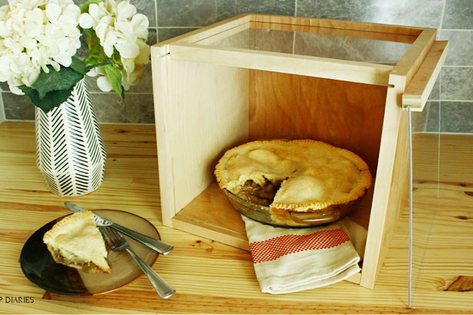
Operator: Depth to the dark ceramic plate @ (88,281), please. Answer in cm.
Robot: 106.5
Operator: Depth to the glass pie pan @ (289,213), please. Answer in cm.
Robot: 112.0
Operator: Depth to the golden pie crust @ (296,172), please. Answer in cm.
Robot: 121.7
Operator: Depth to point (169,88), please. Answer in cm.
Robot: 113.2
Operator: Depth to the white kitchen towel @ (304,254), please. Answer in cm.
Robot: 109.3
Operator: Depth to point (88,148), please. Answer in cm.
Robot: 126.4
